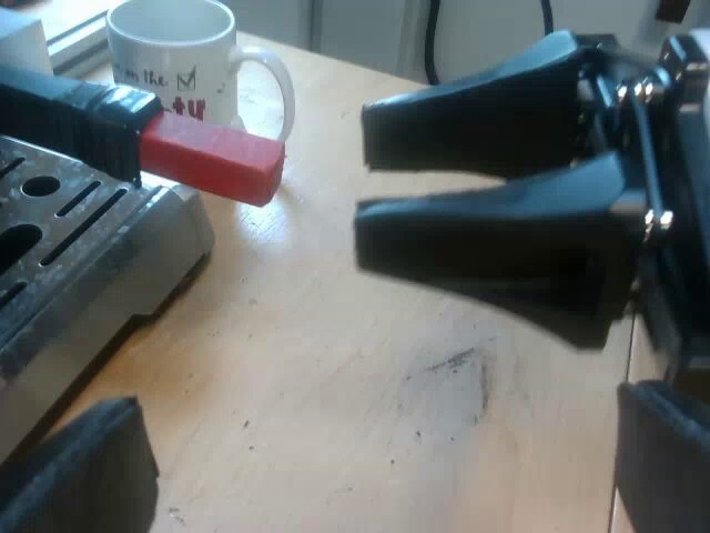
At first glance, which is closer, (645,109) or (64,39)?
(645,109)

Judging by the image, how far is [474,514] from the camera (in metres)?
0.307

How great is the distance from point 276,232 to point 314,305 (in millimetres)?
70

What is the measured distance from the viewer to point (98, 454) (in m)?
0.100

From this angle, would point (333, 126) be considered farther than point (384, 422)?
Yes

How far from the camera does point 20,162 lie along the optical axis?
14.55 inches

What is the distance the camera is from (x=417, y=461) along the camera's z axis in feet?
1.061

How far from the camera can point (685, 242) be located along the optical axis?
15.9 centimetres

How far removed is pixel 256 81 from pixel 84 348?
34.3cm

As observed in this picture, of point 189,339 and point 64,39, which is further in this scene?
point 64,39

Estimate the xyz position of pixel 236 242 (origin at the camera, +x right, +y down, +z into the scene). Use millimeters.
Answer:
(-80, -26, 425)

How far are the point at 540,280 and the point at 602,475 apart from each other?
18.8cm

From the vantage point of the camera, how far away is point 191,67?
0.419 meters

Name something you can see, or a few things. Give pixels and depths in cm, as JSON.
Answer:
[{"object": "white mug", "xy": [178, 56], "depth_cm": 41.2}, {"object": "wooden table", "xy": [333, 365], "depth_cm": 36.1}, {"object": "drip tray", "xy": [100, 239], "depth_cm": 32.8}]

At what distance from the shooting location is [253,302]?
1.275ft

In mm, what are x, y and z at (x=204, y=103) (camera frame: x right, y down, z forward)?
(-104, -117, 440)

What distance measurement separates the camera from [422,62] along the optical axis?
4.952 feet
